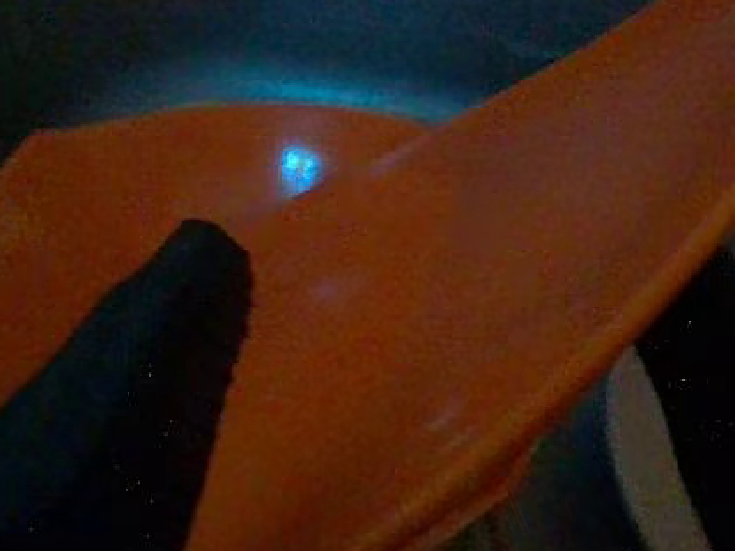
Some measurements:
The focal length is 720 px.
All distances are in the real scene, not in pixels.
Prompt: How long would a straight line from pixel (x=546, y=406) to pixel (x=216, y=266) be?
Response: Best guess: 43 millimetres.

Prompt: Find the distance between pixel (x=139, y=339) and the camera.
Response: Its depth is about 71 millimetres.

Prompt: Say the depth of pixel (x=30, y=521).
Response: Roughly 57 millimetres from the viewpoint.

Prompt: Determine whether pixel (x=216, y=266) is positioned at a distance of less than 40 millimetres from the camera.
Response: nope

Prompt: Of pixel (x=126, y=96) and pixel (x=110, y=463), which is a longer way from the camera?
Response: My answer is pixel (x=126, y=96).

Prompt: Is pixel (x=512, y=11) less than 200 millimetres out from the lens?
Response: nope

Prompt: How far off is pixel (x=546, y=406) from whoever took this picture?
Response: Roughly 77 millimetres.

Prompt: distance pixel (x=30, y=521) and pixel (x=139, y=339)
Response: Roughly 19 millimetres.

